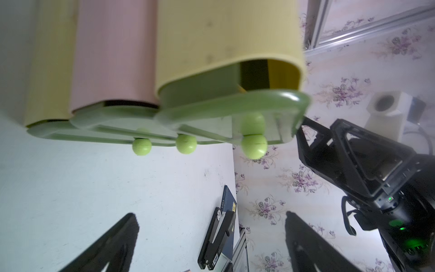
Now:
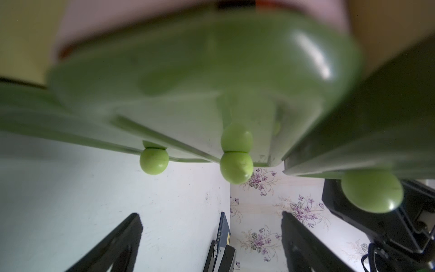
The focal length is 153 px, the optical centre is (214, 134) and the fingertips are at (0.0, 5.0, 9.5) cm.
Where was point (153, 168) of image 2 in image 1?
[140, 151]
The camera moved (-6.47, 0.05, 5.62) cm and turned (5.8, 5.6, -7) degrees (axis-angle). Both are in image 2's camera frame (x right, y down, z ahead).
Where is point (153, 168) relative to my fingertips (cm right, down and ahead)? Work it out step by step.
In image 1: (140, 151)
Lens distortion: small
Without the rotation = (140, 151) rotated by (-5.8, -5.6, 7) degrees = (117, 157)
Shift in x = 117 − 153 = -36 px
Pixels from centre = 117 − 214 = -97 px
Depth = (focal length × move right − pixels from centre × move ahead) ÷ shift = (153 × (-6.47) − (-97) × 5.62) ÷ (-36) = (-989.91 − (-545.14)) ÷ (-36) = -444.77 ÷ (-36) = 12.4 cm
Right of the camera ≈ -5.0 cm
Down from the camera ≈ 2.6 cm
Offset = (right, down, depth) − fingertips = (-5.0, 2.6, 12.4) − (0.0, 5.0, 9.5) = (-5.0, -2.4, 2.9) cm
Between the fingers? no
